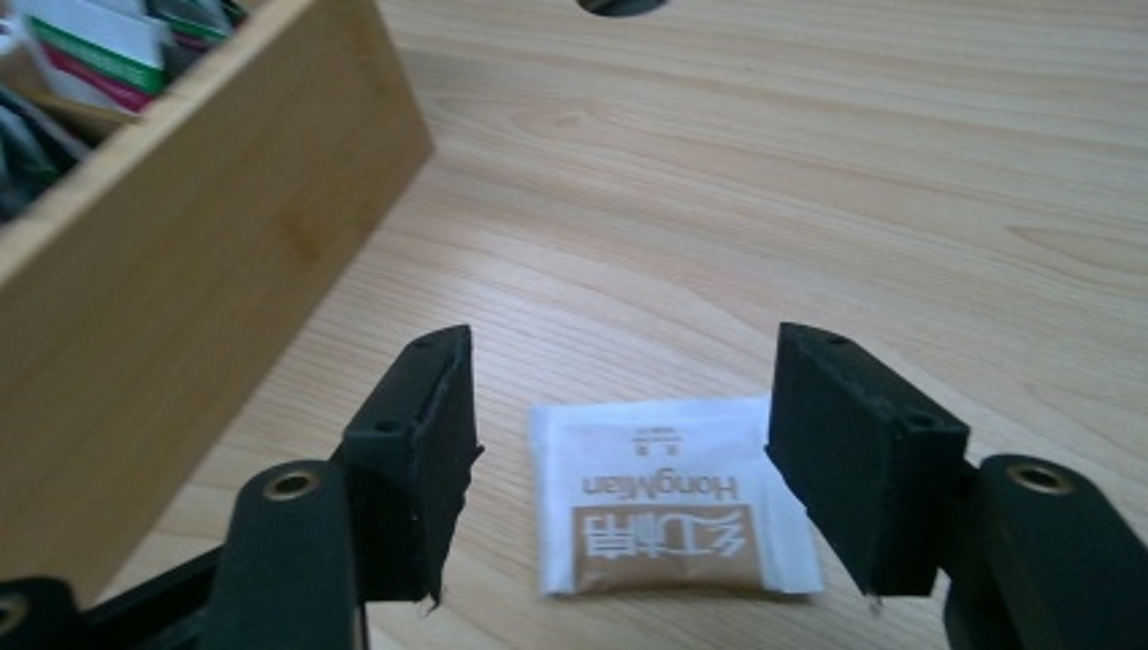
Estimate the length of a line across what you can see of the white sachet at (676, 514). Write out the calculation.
True size ≈ 4.7 cm
Edges: (671, 401), (680, 582)
Apparent size = √((680 - 671)² + (582 - 401)²) = 181 px
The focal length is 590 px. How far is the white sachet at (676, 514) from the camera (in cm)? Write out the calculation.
Depth = focal length × true size / apparent size = 590 × 4.7 / 181 = 15.3 cm
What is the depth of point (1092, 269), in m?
0.173
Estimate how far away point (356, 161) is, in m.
0.198
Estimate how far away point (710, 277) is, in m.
0.188
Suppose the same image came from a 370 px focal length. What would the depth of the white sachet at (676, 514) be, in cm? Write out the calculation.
Depth = focal length × true size / apparent size = 370 × 4.7 / 181 = 9.6 cm
